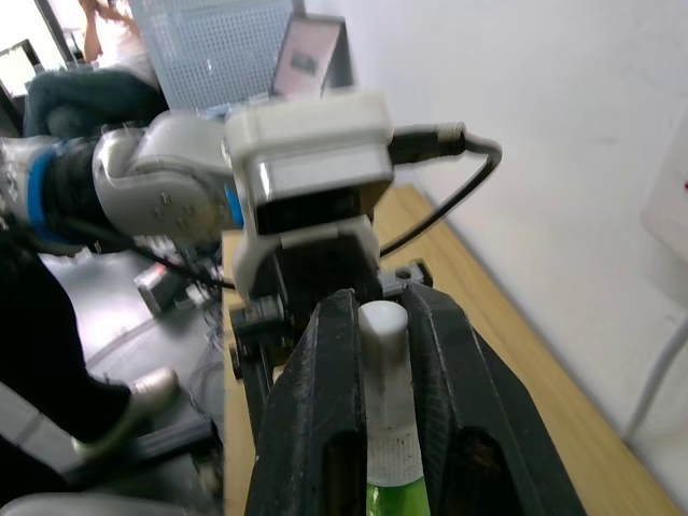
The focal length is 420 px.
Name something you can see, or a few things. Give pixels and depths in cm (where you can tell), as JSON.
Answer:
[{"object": "white ribbed cap", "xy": [382, 323], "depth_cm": 9.3}, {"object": "seated person", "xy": [108, 65]}]

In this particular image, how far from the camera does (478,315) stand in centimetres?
42.2

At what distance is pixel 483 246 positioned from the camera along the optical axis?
495 mm

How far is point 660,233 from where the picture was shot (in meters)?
0.23

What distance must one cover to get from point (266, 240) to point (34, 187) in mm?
164

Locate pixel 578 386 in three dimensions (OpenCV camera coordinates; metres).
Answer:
(0.200, 0.109, 0.356)

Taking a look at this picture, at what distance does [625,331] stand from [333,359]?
0.30 m

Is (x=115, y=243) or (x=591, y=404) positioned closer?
(x=115, y=243)

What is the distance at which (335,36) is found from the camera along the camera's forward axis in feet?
2.88

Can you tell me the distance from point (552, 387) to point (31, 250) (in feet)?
1.29

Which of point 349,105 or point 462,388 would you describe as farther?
point 349,105

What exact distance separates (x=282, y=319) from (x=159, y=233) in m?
0.12

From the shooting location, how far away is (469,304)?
435mm

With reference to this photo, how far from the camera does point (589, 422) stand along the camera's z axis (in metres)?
0.32

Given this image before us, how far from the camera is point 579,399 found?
33.6cm

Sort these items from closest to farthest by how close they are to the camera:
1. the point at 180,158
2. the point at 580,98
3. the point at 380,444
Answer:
the point at 380,444
the point at 180,158
the point at 580,98

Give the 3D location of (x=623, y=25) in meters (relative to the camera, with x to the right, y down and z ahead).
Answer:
(0.157, -0.130, 0.231)

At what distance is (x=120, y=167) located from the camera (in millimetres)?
221
